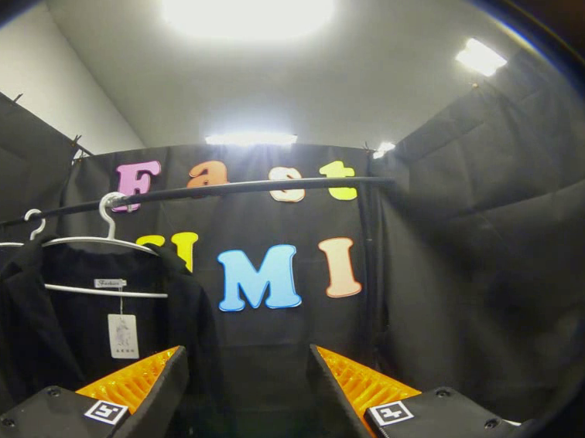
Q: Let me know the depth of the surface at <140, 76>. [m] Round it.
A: 1.86 metres
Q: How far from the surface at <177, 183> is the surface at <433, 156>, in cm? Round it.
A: 123 centimetres
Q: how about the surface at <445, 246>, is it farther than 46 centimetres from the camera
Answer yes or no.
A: yes
